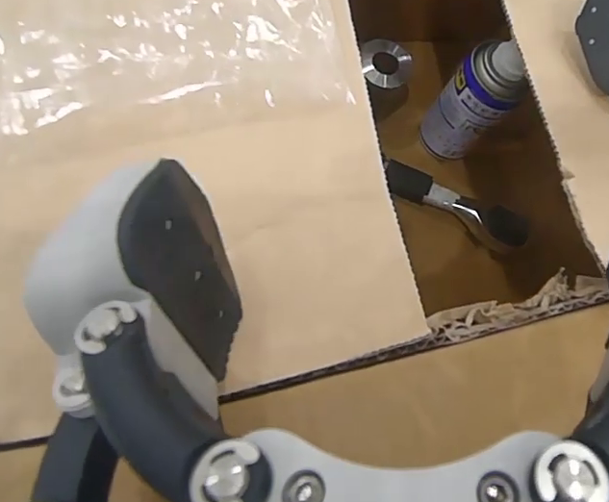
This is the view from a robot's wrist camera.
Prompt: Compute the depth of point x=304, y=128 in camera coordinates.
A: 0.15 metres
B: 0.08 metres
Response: A: 0.15 metres

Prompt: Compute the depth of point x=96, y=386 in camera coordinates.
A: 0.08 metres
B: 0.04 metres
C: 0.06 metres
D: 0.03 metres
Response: A: 0.08 metres

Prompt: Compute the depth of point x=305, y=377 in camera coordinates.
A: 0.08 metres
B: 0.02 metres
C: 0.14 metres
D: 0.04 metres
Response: C: 0.14 metres

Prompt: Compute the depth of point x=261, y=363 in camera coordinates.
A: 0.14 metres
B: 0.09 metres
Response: A: 0.14 metres

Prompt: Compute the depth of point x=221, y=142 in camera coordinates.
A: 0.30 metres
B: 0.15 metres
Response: B: 0.15 metres

